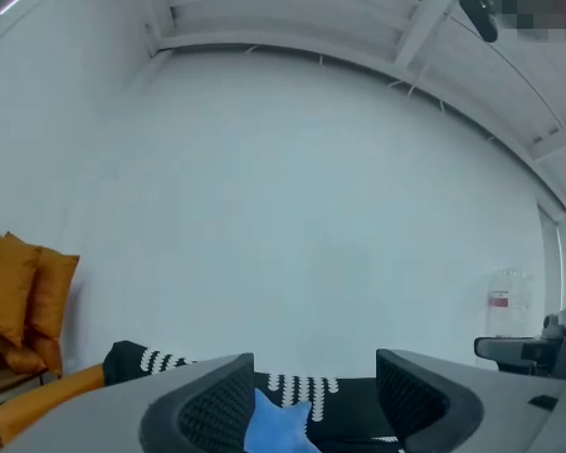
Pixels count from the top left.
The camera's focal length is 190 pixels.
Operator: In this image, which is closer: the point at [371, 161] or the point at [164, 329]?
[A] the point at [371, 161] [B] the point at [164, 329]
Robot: [B] the point at [164, 329]
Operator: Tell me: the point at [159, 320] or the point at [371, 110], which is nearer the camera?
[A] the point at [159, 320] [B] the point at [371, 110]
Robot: [A] the point at [159, 320]
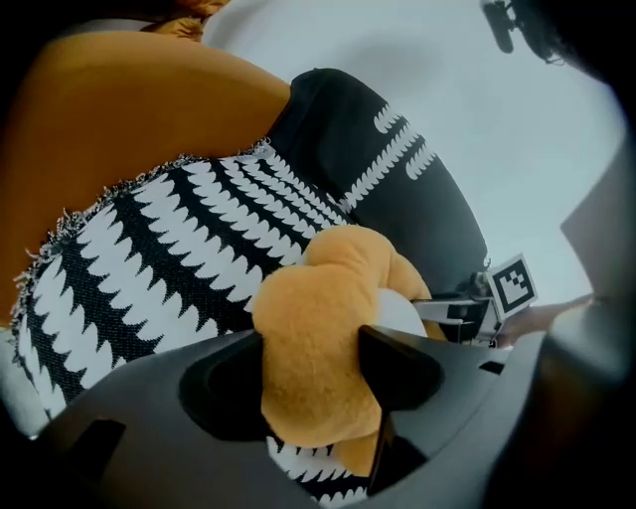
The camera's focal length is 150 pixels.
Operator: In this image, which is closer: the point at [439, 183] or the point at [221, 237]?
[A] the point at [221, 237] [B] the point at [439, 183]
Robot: [A] the point at [221, 237]
